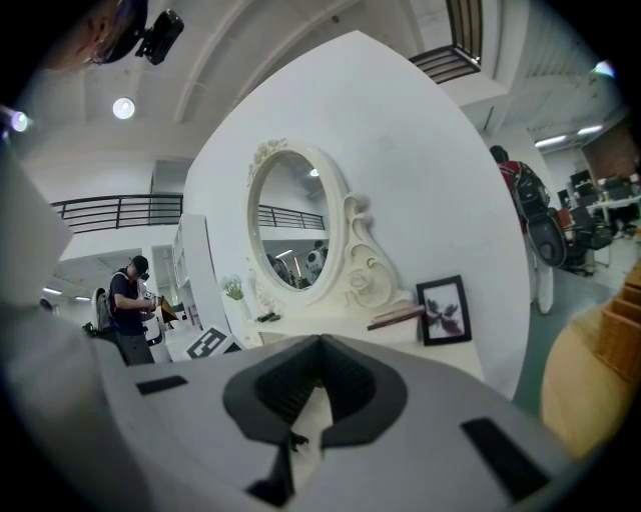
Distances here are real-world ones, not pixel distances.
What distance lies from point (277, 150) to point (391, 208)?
0.49 metres

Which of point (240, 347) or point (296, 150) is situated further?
point (296, 150)

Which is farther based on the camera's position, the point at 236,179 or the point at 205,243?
the point at 205,243

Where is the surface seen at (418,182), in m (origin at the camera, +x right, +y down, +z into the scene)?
(0.242, -0.187, 0.321)

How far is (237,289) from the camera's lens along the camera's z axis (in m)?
0.73

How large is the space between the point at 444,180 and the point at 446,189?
0.02 metres

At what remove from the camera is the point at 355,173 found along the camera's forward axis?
413 mm

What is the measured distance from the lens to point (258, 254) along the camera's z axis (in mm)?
697

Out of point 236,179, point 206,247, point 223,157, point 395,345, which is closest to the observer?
point 395,345

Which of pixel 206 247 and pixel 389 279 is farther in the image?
pixel 206 247

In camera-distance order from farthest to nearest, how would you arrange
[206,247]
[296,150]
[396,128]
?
1. [206,247]
2. [296,150]
3. [396,128]

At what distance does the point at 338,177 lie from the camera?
0.41 metres

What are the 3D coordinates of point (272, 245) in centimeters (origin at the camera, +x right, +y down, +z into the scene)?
(-22.0, -5.1, 66.2)

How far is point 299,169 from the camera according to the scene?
51.4 cm

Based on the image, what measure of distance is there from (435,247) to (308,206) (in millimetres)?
409

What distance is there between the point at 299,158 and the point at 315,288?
465 mm

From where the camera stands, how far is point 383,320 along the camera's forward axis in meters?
0.30

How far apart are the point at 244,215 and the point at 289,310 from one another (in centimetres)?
50.4

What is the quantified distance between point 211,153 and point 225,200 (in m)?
0.88

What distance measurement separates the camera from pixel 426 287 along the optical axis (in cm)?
32.6

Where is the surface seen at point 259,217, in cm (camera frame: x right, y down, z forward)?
(-30.5, -19.4, 70.4)

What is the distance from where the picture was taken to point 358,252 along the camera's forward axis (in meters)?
0.40

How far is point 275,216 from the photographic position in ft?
2.10
